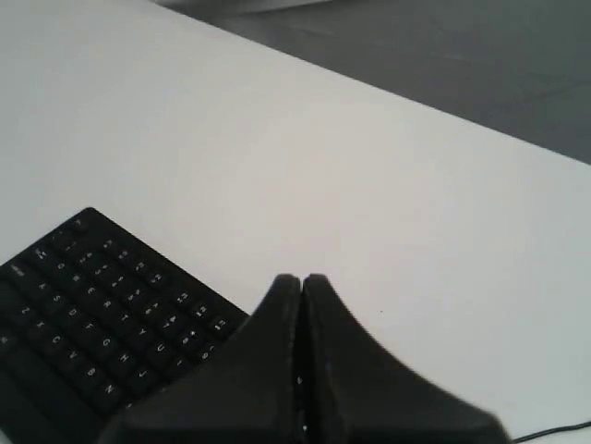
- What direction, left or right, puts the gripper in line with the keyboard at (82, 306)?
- Easy: left.
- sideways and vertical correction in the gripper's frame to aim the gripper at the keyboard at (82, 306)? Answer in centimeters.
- Move 15.4 cm to the left and 11.3 cm down.
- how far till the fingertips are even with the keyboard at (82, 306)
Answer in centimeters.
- Approximately 18.7 cm.
